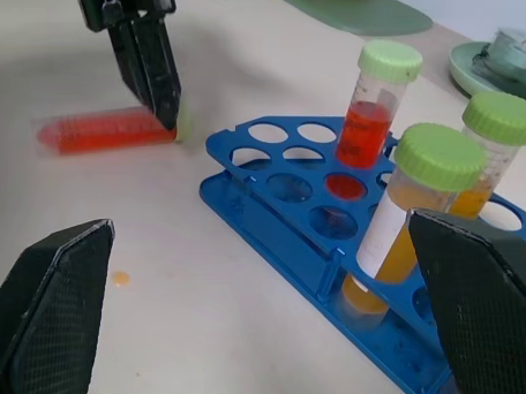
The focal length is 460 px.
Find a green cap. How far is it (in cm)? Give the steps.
Pixel: (435, 154)
Edge pixels: (402, 138), (479, 177)
Size in the image = √((479 - 402)² + (177 - 138)²) = 86 px
Physical size ≈ 3.3 cm
Depth = focal length · physical size / size in the image = 460 · 3.3 / 86 = 17.7 cm
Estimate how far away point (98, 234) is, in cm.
8.8
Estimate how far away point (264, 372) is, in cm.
23.0
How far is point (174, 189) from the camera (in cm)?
32.7
